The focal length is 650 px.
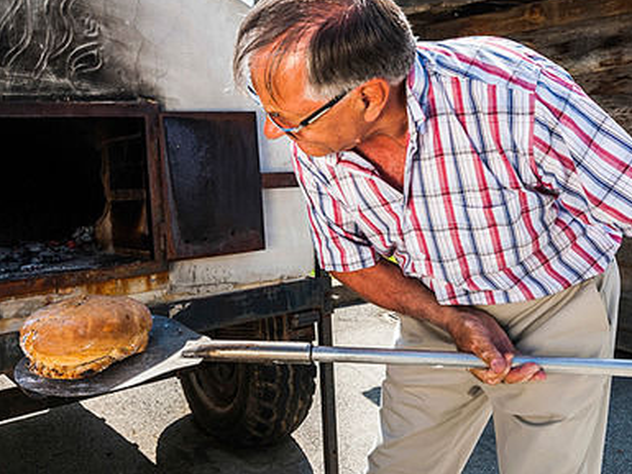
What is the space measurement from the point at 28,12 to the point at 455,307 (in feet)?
5.63

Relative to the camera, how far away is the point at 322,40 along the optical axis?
1.39 m

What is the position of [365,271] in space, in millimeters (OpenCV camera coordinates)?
(140, 97, 1916)

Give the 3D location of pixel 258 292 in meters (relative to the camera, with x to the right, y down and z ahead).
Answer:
(-0.25, 0.23, 2.74)

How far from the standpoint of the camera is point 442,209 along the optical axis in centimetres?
160

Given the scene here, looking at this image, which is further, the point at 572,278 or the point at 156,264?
the point at 156,264

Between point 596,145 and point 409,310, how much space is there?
71cm

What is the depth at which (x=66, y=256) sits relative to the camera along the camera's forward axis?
10.2 ft

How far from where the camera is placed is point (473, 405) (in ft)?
5.97

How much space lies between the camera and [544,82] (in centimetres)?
147

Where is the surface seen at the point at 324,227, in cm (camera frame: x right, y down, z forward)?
(2, -3, 193)

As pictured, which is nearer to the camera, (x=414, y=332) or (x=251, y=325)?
(x=414, y=332)

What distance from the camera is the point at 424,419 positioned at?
1.80 meters

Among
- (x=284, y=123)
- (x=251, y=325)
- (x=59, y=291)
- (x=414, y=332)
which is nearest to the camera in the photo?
(x=284, y=123)

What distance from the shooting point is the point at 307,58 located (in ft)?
4.60

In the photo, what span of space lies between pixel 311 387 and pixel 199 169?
1350 millimetres

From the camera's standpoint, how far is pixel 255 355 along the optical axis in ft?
5.31

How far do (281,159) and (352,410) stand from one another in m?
1.83

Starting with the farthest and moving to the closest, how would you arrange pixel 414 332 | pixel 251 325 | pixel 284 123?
pixel 251 325 > pixel 414 332 > pixel 284 123

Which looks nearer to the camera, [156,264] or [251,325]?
[156,264]

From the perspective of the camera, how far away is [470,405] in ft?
5.96

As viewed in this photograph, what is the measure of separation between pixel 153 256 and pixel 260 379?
108 cm

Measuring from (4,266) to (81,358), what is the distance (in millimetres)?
1594
